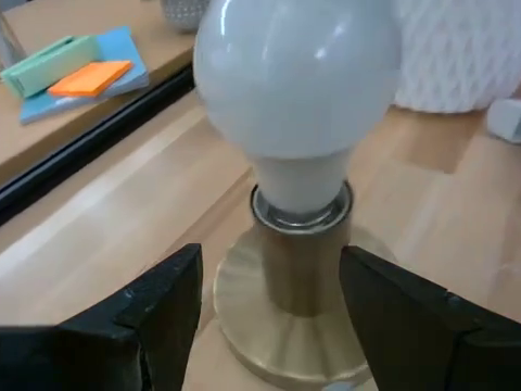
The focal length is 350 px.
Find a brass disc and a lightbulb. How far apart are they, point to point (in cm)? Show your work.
Brass disc: pixel (300, 351), depth ≈ 16.3 cm
Lightbulb: pixel (297, 58), depth ≈ 8.2 cm
Gap across the image ≈ 10.5 cm
Depth gap = 16.3 − 8.2 = 8.1 cm
Distance = √(gap across the image² + depth gap²) = √(10.5² + 8.1²) = 13.3 cm
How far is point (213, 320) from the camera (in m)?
0.19
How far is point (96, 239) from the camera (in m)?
0.25
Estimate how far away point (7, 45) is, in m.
0.52
